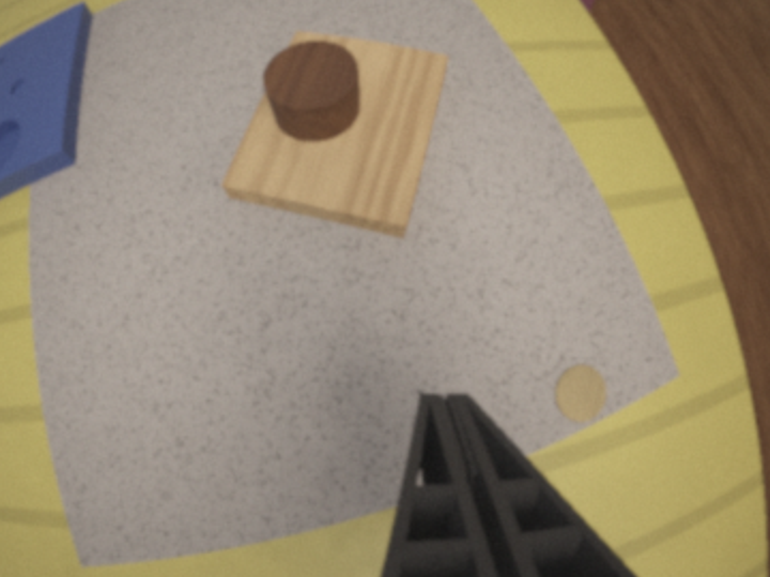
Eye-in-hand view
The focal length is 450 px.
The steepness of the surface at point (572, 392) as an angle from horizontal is 0°.
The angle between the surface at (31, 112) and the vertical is 89°.
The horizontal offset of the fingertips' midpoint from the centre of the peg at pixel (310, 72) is 135 millimeters.
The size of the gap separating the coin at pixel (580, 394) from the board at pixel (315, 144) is 83 millimeters.
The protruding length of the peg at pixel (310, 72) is 22 millimeters.
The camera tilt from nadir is 16°.
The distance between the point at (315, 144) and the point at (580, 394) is 146 millimeters.
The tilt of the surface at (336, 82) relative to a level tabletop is 1°.
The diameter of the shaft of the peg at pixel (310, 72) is 39 millimeters.
